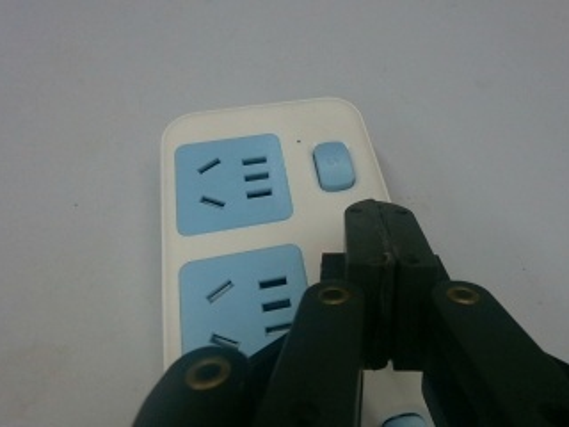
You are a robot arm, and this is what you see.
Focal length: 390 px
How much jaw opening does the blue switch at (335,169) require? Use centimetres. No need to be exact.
1 cm
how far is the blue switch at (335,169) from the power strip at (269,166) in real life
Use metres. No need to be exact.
0.02 m
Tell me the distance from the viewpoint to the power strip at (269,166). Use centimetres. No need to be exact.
12 cm
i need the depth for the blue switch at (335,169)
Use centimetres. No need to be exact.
12 cm
